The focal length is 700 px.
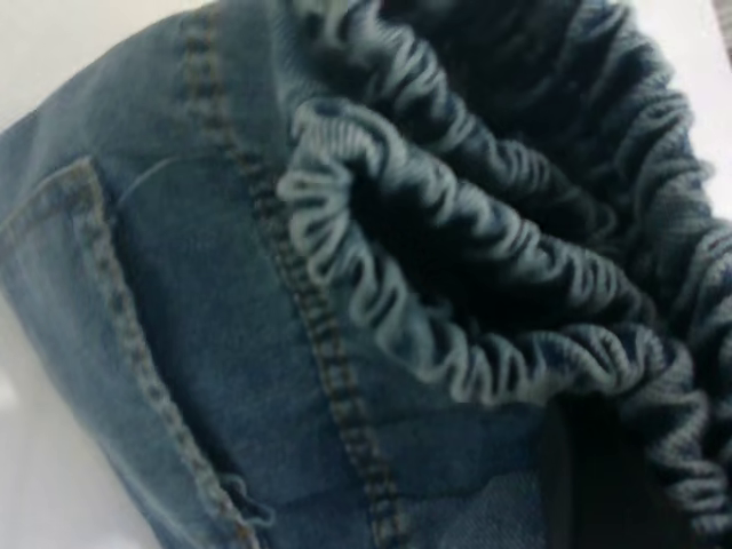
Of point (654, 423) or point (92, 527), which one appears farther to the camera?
point (92, 527)

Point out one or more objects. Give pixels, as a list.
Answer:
- ruched waistband (458,228)

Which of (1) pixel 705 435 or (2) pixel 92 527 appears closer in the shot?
(1) pixel 705 435

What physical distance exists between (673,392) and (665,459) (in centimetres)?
1.1

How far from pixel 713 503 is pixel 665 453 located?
12 mm

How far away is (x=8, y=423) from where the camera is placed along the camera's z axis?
30.2 centimetres

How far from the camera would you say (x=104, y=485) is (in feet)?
1.053

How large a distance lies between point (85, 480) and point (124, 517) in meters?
0.025

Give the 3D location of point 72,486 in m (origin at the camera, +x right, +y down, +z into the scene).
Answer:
(-0.133, 0.090, 0.313)

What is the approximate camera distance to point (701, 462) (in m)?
0.104

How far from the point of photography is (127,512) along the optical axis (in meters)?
0.325

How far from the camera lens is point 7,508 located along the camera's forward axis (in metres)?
0.297

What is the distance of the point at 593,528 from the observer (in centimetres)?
8.3

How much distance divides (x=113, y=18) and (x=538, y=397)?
329 mm

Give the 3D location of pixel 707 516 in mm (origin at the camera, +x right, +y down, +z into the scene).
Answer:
(48, 34, 102)

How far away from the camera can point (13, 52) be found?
0.327 meters

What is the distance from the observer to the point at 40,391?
311mm
